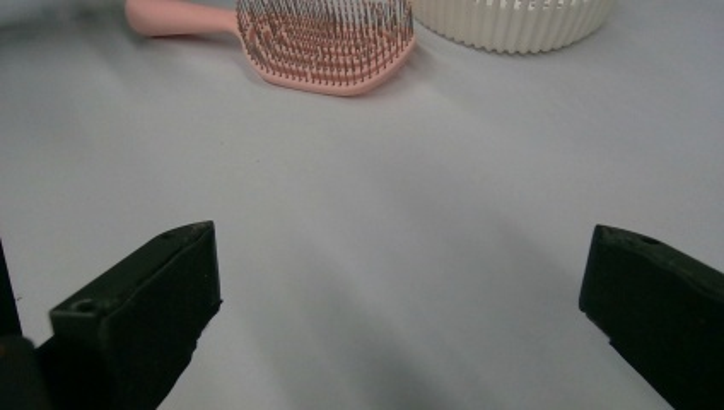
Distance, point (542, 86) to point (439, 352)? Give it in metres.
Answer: approx. 0.168 m
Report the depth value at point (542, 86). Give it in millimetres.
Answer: approx. 220 mm
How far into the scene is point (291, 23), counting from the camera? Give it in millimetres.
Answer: approx. 261 mm
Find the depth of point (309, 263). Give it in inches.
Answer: approx. 6.7 in
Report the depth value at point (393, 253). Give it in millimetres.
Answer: approx. 168 mm
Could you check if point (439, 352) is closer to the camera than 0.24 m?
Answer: yes
